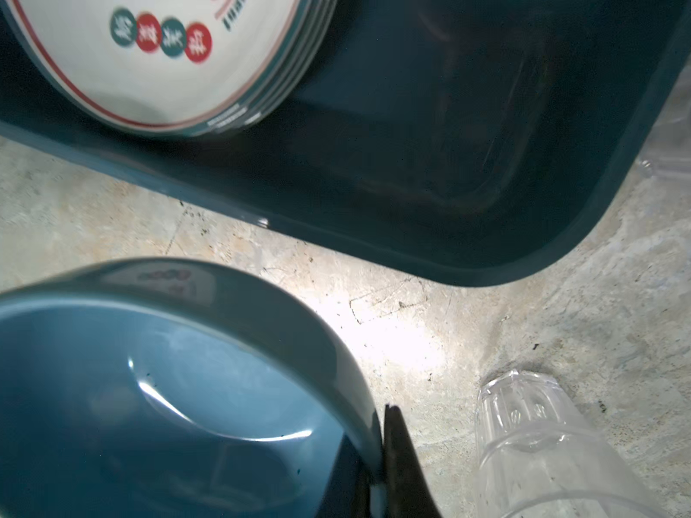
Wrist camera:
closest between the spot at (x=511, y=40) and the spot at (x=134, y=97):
the spot at (x=511, y=40)
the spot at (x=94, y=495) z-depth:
11.1 cm
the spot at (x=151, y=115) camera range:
17.2 cm
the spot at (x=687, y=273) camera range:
14.8 cm
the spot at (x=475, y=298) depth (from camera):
18.8 cm
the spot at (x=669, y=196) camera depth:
14.3 cm
